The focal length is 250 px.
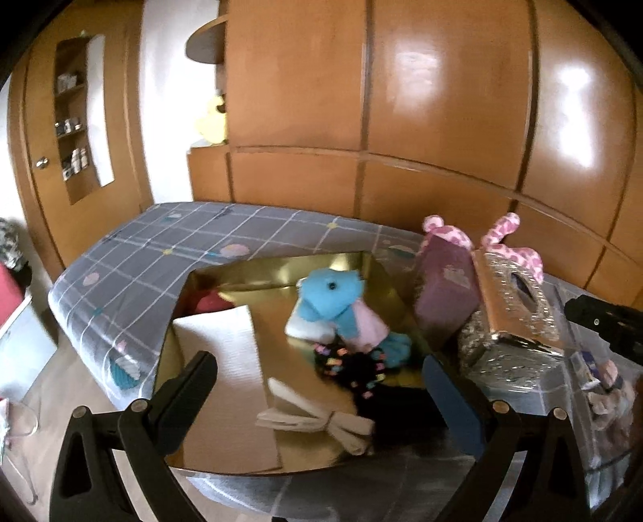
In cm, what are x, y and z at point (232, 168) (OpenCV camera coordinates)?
(-25.9, -33.6, 65.0)

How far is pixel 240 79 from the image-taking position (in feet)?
1.547

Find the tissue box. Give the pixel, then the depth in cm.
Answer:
(510, 313), 19.6 cm

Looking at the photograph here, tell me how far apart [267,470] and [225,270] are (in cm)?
28.0

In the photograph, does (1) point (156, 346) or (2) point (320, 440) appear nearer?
(2) point (320, 440)

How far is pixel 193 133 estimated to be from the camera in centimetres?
112.1

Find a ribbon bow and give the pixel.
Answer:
[321,422]

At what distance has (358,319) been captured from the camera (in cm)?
26.8

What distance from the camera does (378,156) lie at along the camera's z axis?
0.507 meters

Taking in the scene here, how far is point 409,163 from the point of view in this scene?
19.29 inches

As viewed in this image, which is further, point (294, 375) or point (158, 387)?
point (294, 375)

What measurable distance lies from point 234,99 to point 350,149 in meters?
0.357

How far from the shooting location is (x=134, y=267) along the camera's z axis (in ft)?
1.412

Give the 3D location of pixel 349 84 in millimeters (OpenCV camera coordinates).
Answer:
(68, -436, 418)

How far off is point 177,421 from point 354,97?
23.69 inches

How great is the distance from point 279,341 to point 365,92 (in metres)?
0.527

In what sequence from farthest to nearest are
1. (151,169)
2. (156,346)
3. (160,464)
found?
(151,169) → (156,346) → (160,464)

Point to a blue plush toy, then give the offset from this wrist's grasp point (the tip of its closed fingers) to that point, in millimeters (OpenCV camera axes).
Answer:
(329, 294), offset (12, -19, 134)

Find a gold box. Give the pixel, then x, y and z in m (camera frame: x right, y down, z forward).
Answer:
(285, 361), at (-0.040, 0.096, 0.278)

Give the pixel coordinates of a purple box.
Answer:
(446, 292)

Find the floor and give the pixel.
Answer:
(39, 384)

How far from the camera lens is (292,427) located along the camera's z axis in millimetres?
188

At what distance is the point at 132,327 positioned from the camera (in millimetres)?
303
